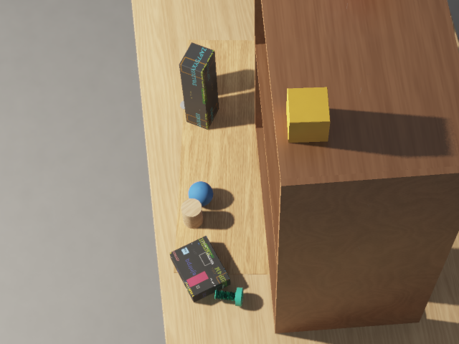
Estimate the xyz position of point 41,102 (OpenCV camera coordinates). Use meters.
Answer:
(-0.509, -0.188, 2.655)

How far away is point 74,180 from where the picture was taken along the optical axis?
254.1cm

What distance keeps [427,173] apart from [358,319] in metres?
0.486

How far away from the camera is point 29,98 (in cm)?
266.3

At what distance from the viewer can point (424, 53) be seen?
1.195 m

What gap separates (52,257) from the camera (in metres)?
2.441

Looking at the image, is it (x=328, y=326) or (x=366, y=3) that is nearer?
(x=366, y=3)

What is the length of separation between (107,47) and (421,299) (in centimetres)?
150.2

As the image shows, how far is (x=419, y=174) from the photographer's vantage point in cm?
111.7

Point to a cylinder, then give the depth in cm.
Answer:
(192, 213), 162.8 cm

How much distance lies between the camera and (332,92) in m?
1.172

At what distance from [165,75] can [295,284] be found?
0.584 meters

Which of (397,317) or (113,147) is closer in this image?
(397,317)

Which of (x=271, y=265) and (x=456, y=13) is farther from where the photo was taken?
(x=456, y=13)

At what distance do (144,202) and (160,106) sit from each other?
29.64 inches

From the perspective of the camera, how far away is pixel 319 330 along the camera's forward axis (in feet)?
5.176

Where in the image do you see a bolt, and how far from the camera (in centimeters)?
(231, 296), 158.8 centimeters

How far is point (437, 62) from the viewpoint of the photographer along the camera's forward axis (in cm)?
118.8

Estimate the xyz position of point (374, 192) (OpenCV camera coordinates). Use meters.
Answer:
(0.170, 0.024, 1.146)
